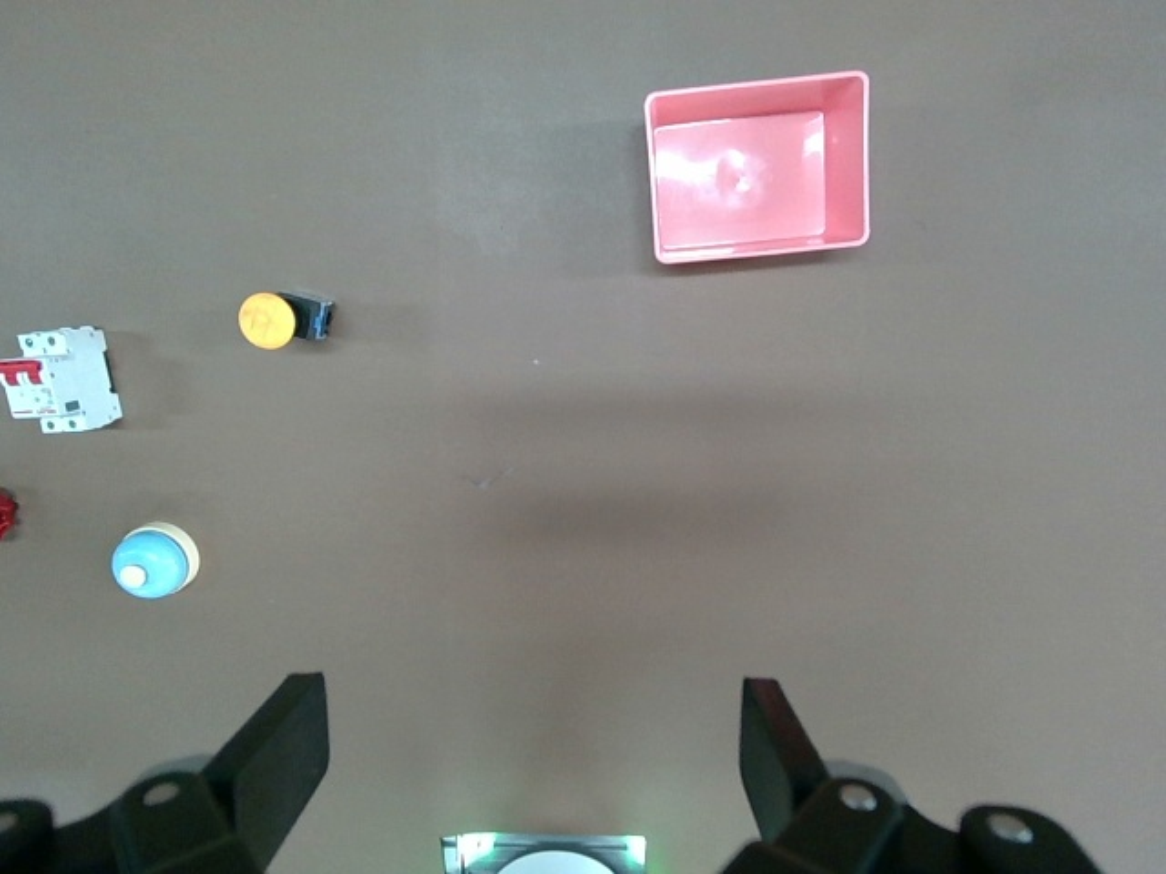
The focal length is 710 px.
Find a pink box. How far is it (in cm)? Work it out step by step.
Pixel: (758, 162)
Edges: (650, 177), (866, 158)
Size in the image = sqrt((866 - 650)^2 + (177 - 158)^2) = 217 px
Real size: about 15.3 cm
Depth = focal length * real size / size in the image = 710 * 15.3 / 217 = 50.1 cm
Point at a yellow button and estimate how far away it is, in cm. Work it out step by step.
Pixel: (265, 314)
Edges: (266, 292), (266, 348)
Size in the image = 348 - 292 = 56 px
Real size: about 3.9 cm
Depth = focal length * real size / size in the image = 710 * 3.9 / 56 = 49.4 cm
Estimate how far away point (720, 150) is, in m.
0.53
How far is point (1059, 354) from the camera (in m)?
0.56
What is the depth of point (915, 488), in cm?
58.7
